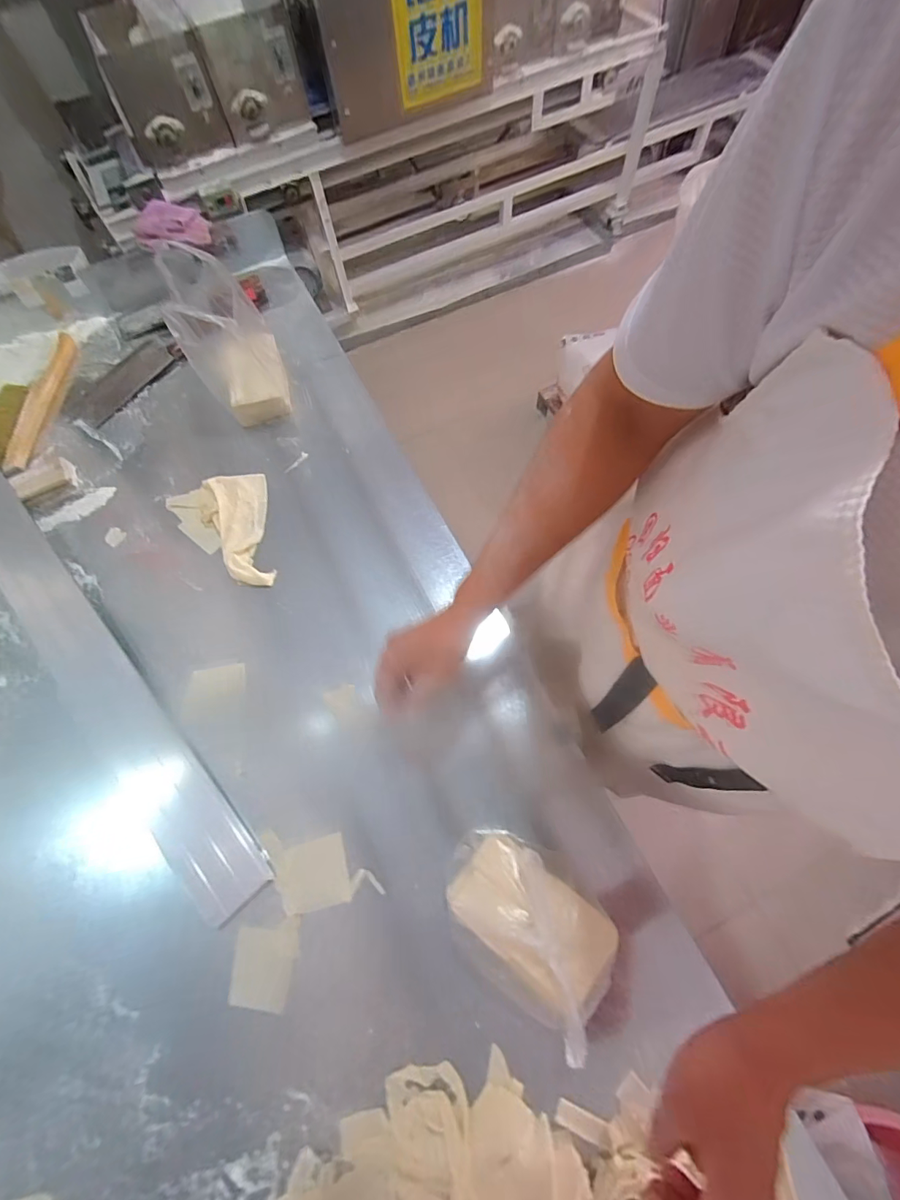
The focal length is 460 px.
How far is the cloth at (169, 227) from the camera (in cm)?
88.7
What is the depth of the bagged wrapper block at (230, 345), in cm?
76.8
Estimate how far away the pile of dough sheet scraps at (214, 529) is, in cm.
74.8
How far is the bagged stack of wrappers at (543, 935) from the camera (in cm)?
49.8
